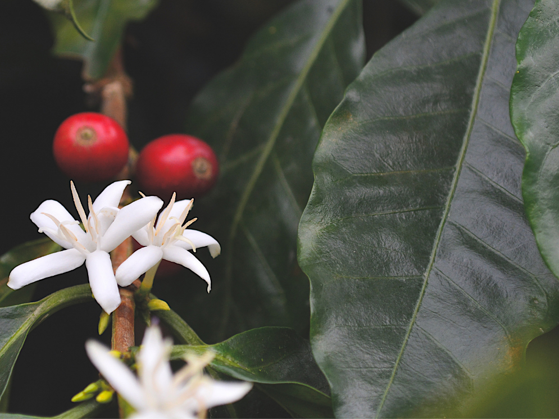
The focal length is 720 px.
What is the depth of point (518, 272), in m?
0.114
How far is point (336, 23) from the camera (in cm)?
17.3
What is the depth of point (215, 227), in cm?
16.2
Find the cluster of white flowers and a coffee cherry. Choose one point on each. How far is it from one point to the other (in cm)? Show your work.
Cluster of white flowers: at (110, 237), depth ≈ 11.1 cm
Coffee cherry: at (177, 167), depth ≈ 14.4 cm
Offset across the image ≈ 1.4 cm
Depth offset = 14.4 - 11.1 = 3.3 cm
Distance = sqrt(offset across the image^2 + depth offset^2) = sqrt(1.4^2 + 3.3^2) = 3.6 cm
